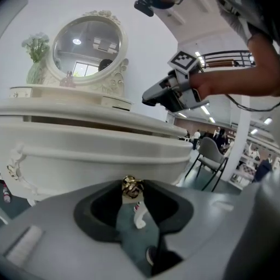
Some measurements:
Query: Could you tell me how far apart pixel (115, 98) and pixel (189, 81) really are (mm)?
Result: About 345 millimetres
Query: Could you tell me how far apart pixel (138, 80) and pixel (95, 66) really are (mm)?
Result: About 338 millimetres
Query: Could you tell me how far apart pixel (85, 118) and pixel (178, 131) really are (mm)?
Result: About 270 millimetres
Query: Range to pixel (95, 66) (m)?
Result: About 0.381 metres
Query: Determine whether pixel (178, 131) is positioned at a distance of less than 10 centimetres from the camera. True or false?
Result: False
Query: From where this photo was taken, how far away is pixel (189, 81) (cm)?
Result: About 16.3 centimetres
